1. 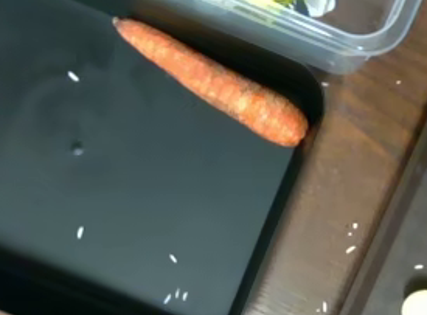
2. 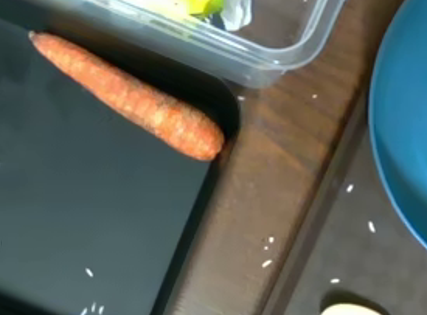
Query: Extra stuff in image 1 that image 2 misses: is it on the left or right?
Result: left
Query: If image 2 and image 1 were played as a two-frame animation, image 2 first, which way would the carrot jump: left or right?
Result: right
